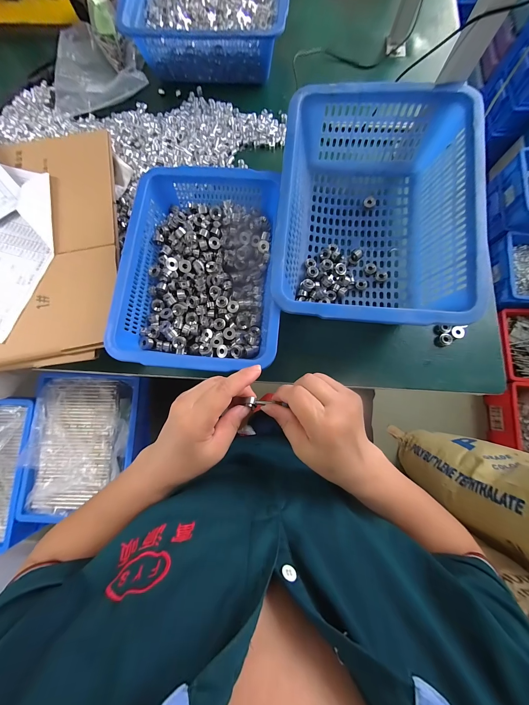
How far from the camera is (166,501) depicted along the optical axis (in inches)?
9.94

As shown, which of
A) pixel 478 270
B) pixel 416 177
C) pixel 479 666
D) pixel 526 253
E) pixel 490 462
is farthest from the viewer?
pixel 526 253

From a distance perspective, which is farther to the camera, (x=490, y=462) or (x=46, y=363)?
(x=490, y=462)

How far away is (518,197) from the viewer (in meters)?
1.105

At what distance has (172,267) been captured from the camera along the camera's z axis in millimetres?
393

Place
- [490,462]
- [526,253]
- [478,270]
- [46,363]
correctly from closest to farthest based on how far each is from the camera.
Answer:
1. [478,270]
2. [46,363]
3. [490,462]
4. [526,253]

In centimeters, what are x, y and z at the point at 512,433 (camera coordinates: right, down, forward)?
(98.4, 32.3, 99.3)

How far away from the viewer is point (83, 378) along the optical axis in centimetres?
75.8

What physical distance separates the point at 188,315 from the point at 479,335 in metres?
0.477

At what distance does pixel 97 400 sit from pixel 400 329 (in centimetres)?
81.2

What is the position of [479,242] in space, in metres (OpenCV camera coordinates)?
(0.274, -0.140, 0.319)

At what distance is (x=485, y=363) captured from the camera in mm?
417

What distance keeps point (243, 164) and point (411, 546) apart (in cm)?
64.6

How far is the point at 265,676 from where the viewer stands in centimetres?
14.0

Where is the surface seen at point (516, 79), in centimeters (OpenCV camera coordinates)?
(113.4, -123.0, 112.5)

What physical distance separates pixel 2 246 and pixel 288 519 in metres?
0.581

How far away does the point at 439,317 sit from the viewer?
31.0cm

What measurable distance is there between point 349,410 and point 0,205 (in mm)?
623

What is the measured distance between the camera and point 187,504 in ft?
0.802

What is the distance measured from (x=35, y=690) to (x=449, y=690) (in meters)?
0.240

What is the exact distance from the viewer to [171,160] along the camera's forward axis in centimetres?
47.9

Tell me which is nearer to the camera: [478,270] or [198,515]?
[198,515]
